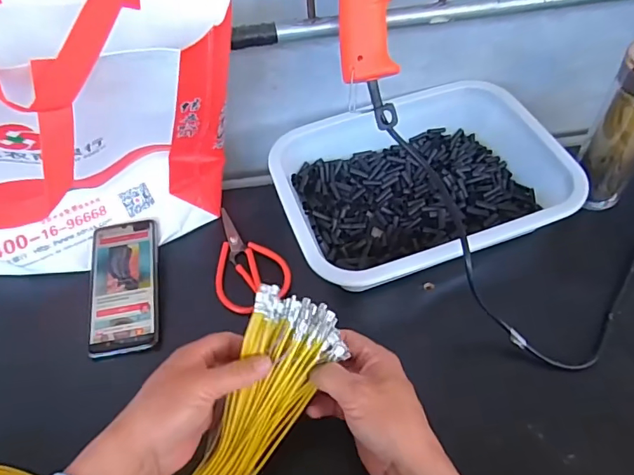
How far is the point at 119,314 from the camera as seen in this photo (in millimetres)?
552

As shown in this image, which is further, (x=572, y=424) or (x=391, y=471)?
(x=572, y=424)

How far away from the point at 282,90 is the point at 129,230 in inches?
10.49

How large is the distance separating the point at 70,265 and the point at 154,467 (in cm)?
31.6

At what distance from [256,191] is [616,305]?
45.3 cm

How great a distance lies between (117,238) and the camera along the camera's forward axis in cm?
60.4

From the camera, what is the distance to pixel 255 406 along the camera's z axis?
0.419 meters

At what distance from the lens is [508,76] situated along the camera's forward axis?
2.165 feet

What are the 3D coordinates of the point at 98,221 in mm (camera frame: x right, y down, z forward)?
(-280, -21, 620)

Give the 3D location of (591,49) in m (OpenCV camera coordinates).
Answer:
(0.358, -0.245, 0.634)

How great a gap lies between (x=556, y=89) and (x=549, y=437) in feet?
1.550

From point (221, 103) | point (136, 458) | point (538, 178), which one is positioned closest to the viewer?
point (136, 458)

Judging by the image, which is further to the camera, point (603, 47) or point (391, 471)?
point (603, 47)

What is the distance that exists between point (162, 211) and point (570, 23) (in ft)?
1.842

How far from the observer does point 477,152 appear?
2.099ft

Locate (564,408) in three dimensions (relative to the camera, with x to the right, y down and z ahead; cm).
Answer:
(23.6, 16.2, 46.2)

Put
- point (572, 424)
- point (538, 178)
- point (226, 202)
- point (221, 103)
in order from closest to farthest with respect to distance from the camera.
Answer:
point (572, 424) → point (221, 103) → point (538, 178) → point (226, 202)

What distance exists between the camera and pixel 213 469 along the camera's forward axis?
411 mm

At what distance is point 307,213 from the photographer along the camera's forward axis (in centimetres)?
60.3

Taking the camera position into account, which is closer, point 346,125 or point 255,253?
point 255,253

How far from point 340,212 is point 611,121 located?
12.35 inches

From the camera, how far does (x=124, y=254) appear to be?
590 millimetres

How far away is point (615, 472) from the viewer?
0.432 metres
